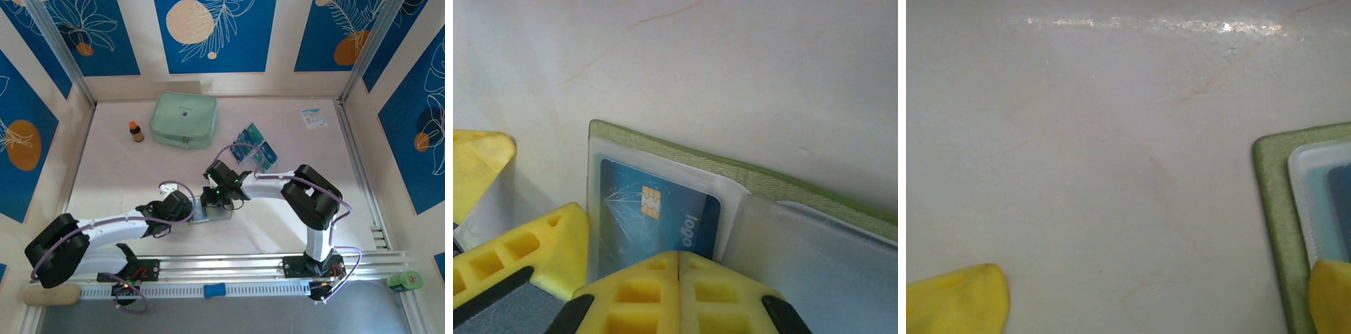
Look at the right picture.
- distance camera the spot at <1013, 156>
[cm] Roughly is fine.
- 10cm
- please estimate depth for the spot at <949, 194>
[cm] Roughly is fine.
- 10cm
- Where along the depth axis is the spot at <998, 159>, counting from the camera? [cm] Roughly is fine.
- 10cm
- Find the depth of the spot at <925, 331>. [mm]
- 69mm
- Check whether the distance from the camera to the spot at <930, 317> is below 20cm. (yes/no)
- yes
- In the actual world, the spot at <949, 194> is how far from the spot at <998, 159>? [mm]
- 16mm
